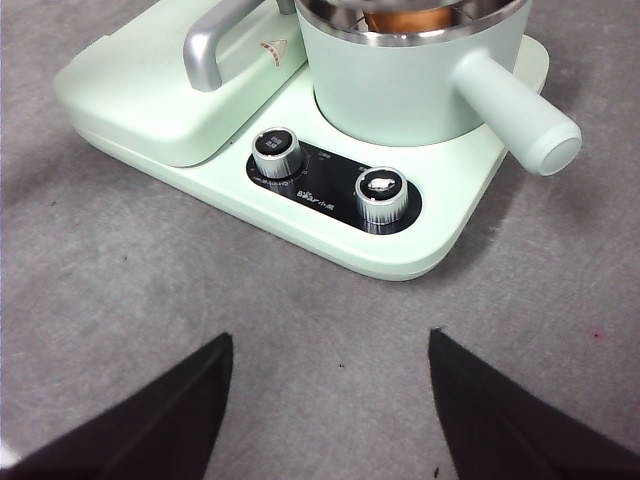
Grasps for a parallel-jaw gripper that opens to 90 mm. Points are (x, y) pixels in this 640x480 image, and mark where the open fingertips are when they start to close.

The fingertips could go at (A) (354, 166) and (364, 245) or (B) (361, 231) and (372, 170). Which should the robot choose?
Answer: B

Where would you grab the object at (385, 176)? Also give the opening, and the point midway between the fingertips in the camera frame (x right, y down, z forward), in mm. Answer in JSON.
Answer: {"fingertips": [[340, 202], [423, 197]], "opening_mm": 53, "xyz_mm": [34, -25, 291]}

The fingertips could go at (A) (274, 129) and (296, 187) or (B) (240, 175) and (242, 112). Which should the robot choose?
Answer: A

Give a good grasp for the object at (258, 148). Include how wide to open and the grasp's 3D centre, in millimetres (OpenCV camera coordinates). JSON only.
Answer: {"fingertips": [[246, 134], [315, 186]], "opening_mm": 80, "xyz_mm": [-35, -58, 324]}

